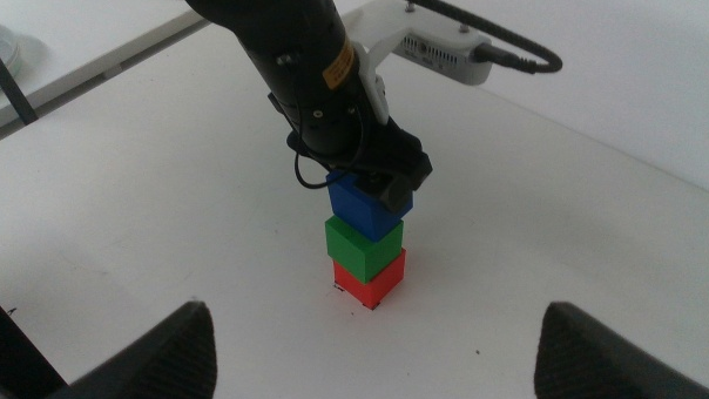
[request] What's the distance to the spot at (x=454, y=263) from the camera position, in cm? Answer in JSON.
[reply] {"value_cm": 53.3}
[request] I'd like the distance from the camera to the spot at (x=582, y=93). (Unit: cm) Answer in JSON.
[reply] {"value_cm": 63.0}
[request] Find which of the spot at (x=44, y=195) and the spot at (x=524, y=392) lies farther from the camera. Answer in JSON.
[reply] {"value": "spot at (x=44, y=195)"}
